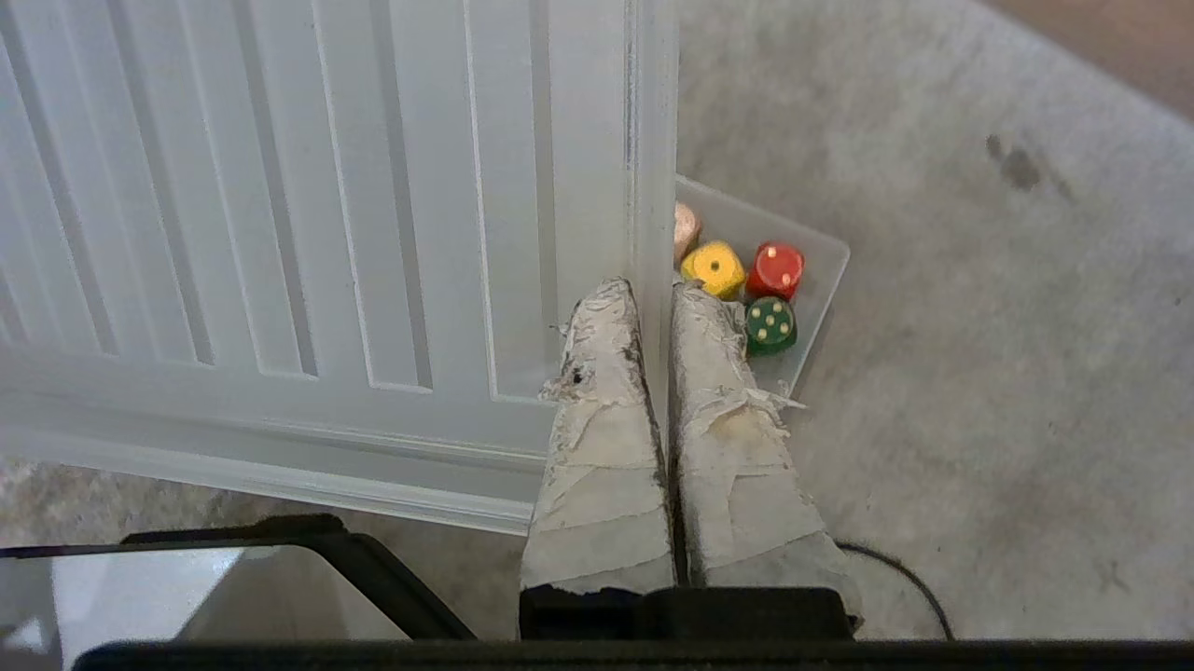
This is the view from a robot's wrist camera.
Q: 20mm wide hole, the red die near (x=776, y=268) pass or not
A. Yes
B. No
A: B
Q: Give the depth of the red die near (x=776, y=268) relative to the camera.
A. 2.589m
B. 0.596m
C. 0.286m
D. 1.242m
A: B
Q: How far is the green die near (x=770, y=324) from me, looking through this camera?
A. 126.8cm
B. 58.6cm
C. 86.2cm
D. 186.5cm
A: B
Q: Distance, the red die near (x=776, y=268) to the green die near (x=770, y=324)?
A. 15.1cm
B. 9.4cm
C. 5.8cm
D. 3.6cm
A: C
